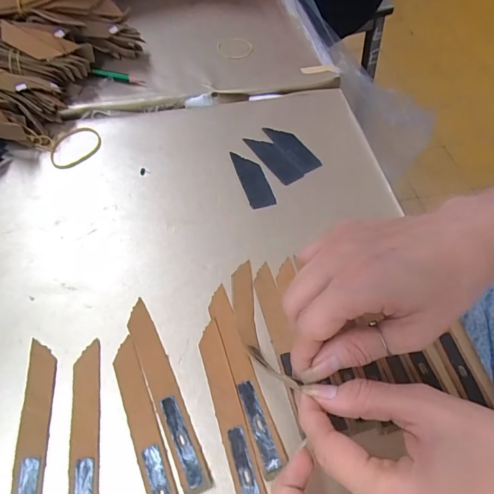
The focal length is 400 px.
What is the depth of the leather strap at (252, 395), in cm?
26.5
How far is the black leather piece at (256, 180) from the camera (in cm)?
35.6
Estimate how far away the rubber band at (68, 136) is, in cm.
36.9
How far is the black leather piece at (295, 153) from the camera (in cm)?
37.7
